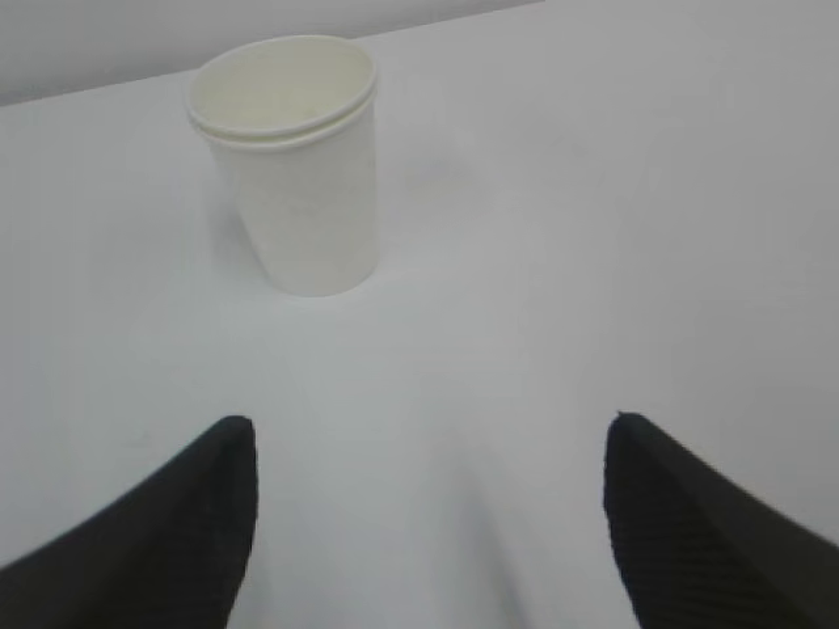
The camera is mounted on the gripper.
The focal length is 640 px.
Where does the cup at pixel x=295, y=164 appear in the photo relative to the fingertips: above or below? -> above
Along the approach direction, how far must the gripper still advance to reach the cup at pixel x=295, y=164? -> ~128 millimeters
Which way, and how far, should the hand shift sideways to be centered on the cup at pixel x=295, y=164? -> 47 millimeters left
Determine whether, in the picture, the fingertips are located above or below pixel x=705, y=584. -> above
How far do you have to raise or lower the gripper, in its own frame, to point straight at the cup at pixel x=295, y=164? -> 37 millimeters up
